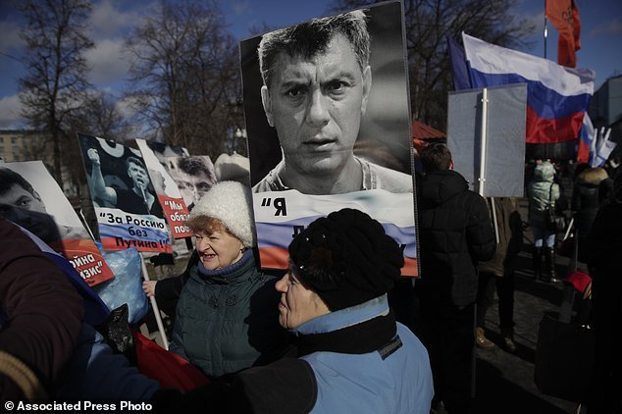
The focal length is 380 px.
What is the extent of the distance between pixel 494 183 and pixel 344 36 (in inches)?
72.0

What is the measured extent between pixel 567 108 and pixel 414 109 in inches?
731

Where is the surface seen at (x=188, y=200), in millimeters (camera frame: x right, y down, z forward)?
(-1708, -89, 5285)

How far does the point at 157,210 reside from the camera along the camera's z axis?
13.3 feet

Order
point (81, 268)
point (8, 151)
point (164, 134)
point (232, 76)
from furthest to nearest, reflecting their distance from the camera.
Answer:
point (8, 151) → point (232, 76) → point (164, 134) → point (81, 268)

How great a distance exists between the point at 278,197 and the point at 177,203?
2982 mm

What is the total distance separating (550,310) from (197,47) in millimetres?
20794

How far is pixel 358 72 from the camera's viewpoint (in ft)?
5.43

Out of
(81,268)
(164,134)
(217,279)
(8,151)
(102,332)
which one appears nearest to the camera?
(102,332)

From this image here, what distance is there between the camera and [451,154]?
305 centimetres

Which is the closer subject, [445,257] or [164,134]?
[445,257]

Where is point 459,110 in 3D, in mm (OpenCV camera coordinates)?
(1178, -766, 2996)

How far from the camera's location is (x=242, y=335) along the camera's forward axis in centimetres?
184

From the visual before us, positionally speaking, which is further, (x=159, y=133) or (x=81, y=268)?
(x=159, y=133)

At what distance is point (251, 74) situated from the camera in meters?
1.99

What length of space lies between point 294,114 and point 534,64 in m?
5.05

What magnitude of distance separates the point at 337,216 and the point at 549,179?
21.0 ft

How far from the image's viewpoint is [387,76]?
161 cm

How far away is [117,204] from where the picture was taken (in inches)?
139

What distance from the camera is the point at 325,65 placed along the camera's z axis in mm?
1694

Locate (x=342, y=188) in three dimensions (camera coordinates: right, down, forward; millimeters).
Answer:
(154, -88, 1827)

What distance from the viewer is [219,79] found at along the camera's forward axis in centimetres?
2073

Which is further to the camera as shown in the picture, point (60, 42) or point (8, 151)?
point (8, 151)
